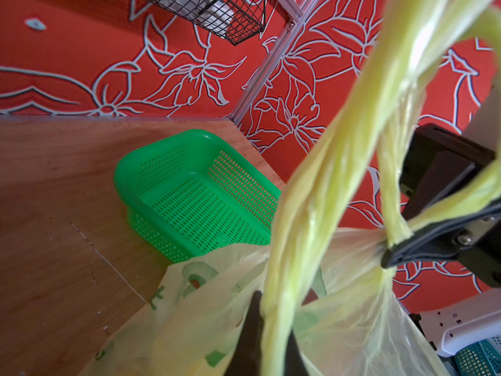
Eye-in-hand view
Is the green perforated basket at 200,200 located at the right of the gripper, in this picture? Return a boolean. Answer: False
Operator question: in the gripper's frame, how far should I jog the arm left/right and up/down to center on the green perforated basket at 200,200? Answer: 14.9 cm to the left / 14.9 cm down.
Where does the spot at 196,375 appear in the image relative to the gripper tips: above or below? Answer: Below.
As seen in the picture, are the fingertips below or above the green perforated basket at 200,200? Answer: Below.
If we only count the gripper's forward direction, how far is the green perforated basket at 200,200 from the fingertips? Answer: 32.5 cm.
